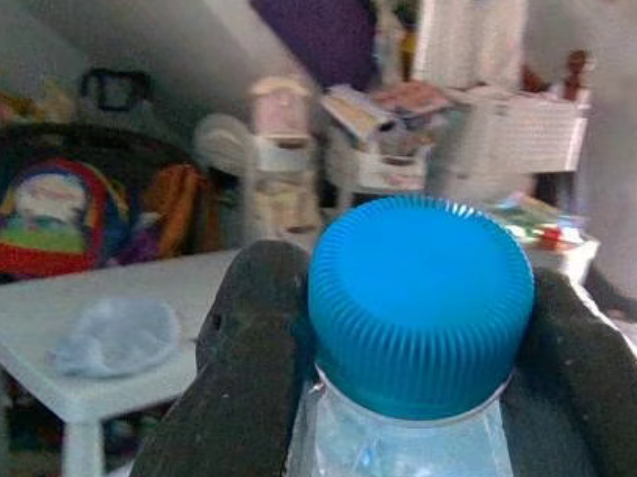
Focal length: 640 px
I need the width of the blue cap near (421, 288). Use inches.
Roughly 1.1in
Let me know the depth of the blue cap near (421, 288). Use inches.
Roughly 3.1in
